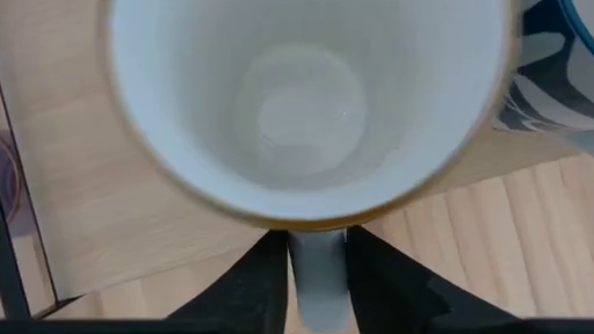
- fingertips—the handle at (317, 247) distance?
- 1.1 cm
